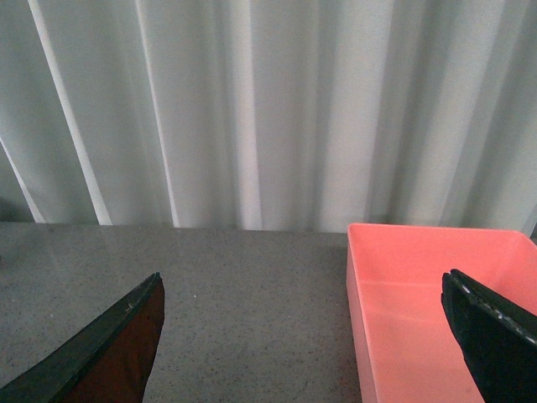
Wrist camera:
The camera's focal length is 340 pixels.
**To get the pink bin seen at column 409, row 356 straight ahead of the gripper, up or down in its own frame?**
Down

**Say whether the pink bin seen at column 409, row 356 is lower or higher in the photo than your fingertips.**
Lower

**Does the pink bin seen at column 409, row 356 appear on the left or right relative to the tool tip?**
Right

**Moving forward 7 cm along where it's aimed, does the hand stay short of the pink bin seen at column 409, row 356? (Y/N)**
Y

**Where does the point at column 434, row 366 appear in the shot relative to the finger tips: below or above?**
Below

